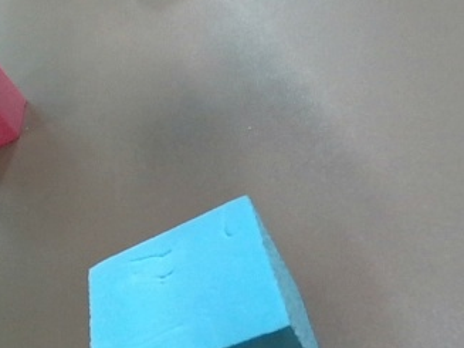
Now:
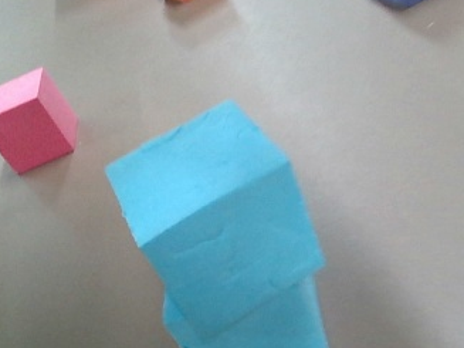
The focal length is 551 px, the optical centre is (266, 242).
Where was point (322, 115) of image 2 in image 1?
[314, 81]
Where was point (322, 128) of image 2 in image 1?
[314, 97]
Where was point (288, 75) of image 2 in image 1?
[272, 35]
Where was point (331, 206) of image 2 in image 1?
[327, 198]
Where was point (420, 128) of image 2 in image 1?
[440, 91]
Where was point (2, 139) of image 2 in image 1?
out of view
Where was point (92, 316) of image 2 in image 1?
out of view
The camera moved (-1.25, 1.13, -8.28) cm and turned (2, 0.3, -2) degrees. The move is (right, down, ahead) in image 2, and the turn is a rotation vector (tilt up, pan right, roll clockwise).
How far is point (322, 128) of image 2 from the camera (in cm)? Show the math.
In image 1: (314, 97)
Lens distortion: small
With the camera's turn undone = (314, 97) rotated by (-2, -0.3, 2) degrees = (315, 119)
Shift in y = 119 - 128 = -9 px, too small to triangulate
Depth ≈ 40.7 cm
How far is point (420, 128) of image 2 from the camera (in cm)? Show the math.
In image 1: (440, 91)
Lens distortion: small
With the camera's turn undone = (440, 91) rotated by (-2, -0.3, 2) degrees = (440, 118)
Shift in x = 440 - 420 = 20 px
Pixels from centre = 440 - 266 = 174 px
Depth = (focal length × move right - pixels from centre × move ahead) / shift = (551 × (-1.25) - 174 × (-8.28)) / 20 = (-688.75 - (-1440.72)) / 20 = 751.97 / 20 = 37.6 cm
